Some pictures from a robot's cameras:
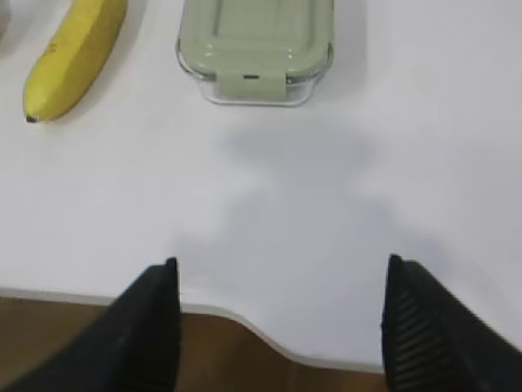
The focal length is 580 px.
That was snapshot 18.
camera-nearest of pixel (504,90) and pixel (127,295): Pixel (127,295)
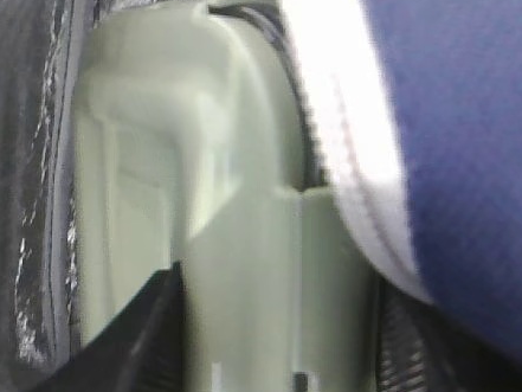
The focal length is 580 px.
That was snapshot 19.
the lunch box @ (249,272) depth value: 0.099 m
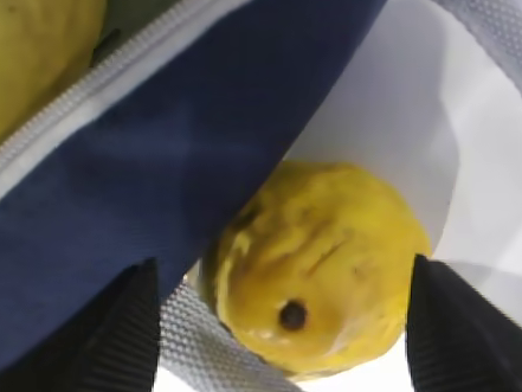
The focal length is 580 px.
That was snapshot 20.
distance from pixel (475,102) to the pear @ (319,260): 0.090 m
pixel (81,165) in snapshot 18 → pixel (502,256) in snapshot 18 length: 0.286 m
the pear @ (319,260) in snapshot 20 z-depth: 0.141 m
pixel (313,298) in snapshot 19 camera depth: 0.095 m
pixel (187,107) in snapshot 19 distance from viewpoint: 0.106 m
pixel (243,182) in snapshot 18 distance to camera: 0.395 m
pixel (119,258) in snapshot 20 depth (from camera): 0.144 m
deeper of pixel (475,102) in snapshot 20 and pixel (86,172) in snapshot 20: Pixel (475,102) in snapshot 20
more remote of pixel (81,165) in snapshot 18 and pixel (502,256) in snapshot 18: Pixel (81,165) in snapshot 18
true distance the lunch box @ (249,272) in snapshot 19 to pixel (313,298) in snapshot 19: 0.012 m
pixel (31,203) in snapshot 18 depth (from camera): 0.397 m
